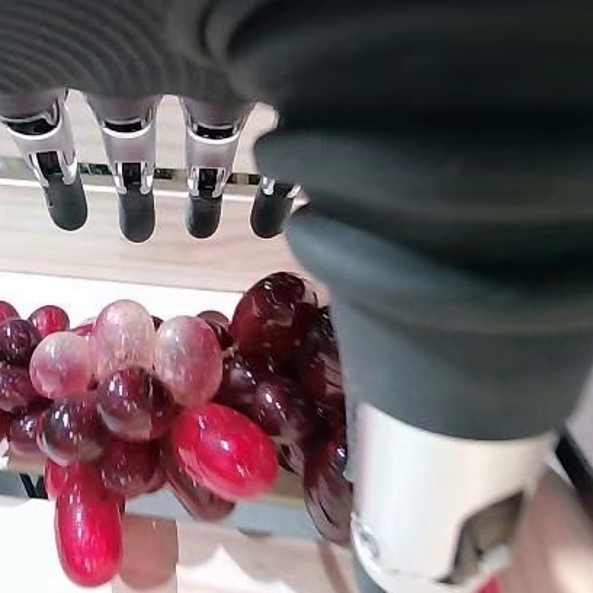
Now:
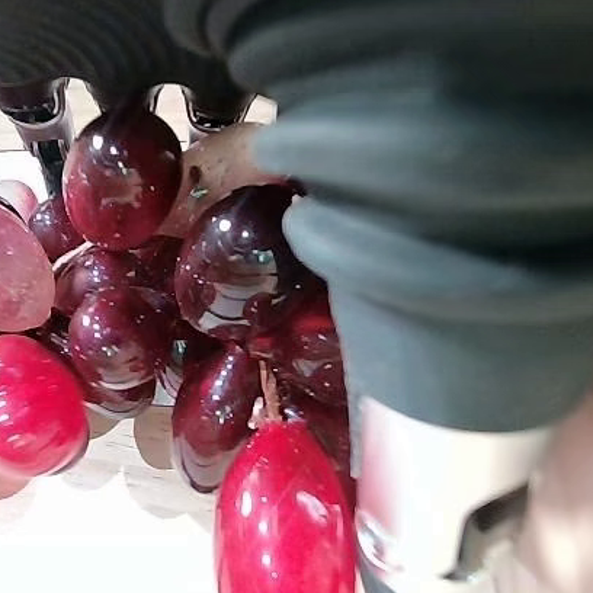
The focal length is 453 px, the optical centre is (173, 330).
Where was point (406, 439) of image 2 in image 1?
on the gripper
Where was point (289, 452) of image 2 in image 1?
hidden
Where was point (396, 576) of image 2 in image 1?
on the gripper
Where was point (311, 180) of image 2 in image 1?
on the gripper
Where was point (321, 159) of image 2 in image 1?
on the gripper
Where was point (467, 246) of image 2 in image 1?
on the gripper
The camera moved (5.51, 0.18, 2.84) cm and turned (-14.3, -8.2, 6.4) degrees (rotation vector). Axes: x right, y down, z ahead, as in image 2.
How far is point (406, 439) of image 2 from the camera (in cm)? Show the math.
Same point in image 1: it moves with the camera, so can't triangulate
Depth by eye: about 6.4 cm
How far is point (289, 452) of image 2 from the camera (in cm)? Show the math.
Same point in image 1: hidden, so can't triangulate
Depth by eye: about 8.8 cm
